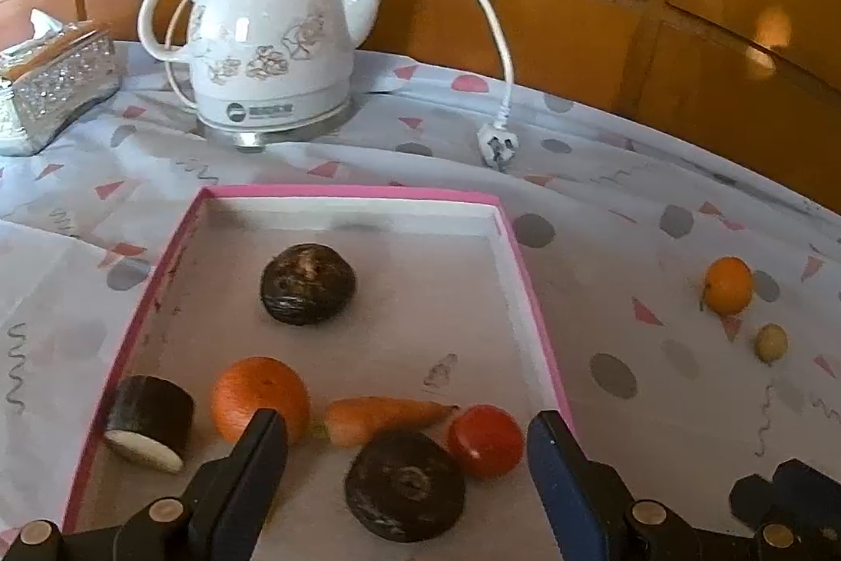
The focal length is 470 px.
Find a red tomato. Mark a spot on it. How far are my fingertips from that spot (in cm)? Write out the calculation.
Where the fingertips would meet: pixel (404, 413), depth ≈ 13.1 cm
Red tomato: pixel (486, 439), depth ≈ 17.3 cm
Forward = object depth - fingertip depth = 17.3 - 13.1 = 4.2 cm
Right of the fingertips ≈ 3.2 cm
Down from the fingertips ≈ 2.2 cm
Distance = √(forward² + right² + down²) = √(4.2² + 3.2² + 2.2²) = 5.7 cm
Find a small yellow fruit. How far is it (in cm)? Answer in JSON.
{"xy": [771, 342], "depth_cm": 24.9}
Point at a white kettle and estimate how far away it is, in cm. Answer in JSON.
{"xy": [274, 54], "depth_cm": 32.2}
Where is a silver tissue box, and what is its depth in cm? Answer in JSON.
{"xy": [40, 89], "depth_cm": 34.4}
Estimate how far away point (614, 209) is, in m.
0.332
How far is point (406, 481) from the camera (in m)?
0.158
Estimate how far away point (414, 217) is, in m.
0.289
